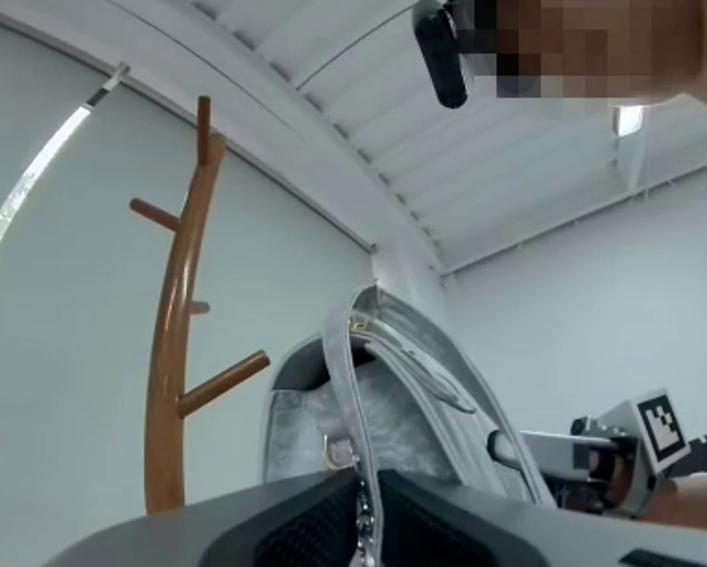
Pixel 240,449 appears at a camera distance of 64.7 cm.
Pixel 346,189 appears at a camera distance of 162.5 cm.
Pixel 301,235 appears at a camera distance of 136.6 cm.
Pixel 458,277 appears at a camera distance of 259.2 cm.
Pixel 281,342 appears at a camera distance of 96.2 cm.
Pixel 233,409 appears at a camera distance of 69.1 cm.
